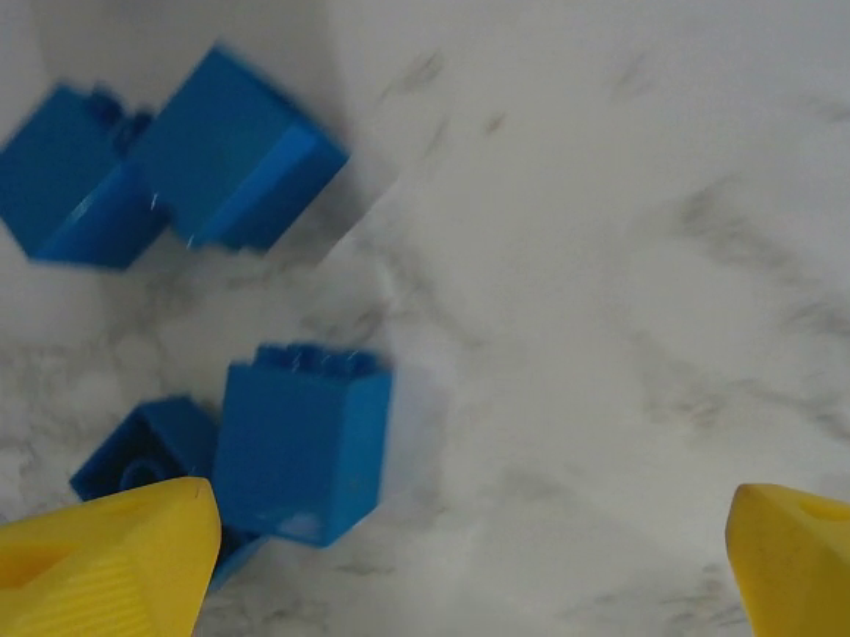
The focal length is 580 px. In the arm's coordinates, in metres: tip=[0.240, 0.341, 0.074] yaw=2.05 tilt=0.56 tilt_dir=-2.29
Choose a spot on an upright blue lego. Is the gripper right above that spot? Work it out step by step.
Upright blue lego: at (306, 441)
Going straight down, the gripper lands at: (525, 447)
Offset right in the picture ≈ -0.046 m
Offset up in the picture ≈ 0.005 m
Picture right, in the arm's axes = (cos(yaw), sin(yaw)) = (cos(2.05), sin(2.05)) = (-0.461, 0.887)
Picture up, in the arm's axes = (-sin(yaw), cos(yaw)) = (-0.887, -0.461)
Move = offset right × picture right + offset up × picture up = -0.046 × (-0.461, 0.887) + 0.005 × (-0.887, -0.461) = (0.017, -0.043) m
Target = tip + move = (0.240, 0.341) + (0.017, -0.043) = (0.257, 0.298) m
Length of the move = √(0.017² + (-0.043)²) = 0.046 m
Lined up (within 0.02 m)? 0.046 ≥ 0.02, so no
